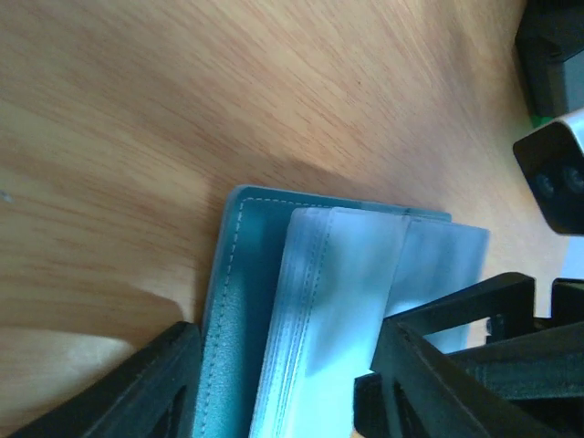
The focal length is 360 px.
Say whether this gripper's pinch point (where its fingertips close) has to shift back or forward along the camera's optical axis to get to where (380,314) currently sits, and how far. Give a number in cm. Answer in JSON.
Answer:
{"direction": "forward", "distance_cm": 4.7}

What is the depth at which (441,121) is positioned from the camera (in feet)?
0.584

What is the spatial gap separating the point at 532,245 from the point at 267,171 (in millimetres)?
417

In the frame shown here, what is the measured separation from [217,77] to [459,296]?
5.01 inches

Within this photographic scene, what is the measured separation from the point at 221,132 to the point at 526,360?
0.094 metres

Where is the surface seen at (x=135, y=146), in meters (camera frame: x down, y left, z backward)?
(-0.015, 0.033, -0.077)

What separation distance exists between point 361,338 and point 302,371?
3.5 centimetres

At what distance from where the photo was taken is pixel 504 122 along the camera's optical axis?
0.248 m

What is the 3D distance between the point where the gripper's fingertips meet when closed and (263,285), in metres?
0.020

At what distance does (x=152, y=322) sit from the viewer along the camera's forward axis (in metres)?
0.089

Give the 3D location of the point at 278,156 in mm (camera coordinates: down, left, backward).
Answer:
(-18, 3, -107)

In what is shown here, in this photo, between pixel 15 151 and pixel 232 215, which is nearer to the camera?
pixel 15 151

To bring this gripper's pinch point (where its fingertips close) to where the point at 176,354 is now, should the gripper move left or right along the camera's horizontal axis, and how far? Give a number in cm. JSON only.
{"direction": "left", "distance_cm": 2.7}

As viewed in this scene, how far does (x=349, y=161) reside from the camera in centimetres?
13.1

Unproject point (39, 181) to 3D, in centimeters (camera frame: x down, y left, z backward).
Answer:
(-0.7, 4.7, -6.6)

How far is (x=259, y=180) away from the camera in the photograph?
0.340ft

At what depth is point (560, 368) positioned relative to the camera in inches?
3.23

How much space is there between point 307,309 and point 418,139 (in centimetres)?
10.2

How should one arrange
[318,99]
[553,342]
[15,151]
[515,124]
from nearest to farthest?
1. [15,151]
2. [553,342]
3. [318,99]
4. [515,124]

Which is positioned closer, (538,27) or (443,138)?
(443,138)

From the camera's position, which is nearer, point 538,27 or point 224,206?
point 224,206

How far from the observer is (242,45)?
0.091 meters

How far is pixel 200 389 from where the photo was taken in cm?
9.8

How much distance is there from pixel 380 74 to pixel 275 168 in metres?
0.062

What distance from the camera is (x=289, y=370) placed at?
10.9 cm

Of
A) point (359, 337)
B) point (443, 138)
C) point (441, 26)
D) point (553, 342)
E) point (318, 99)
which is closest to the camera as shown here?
point (553, 342)

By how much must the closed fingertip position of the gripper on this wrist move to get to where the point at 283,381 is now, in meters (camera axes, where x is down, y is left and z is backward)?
(0.017, 0.002, -0.013)
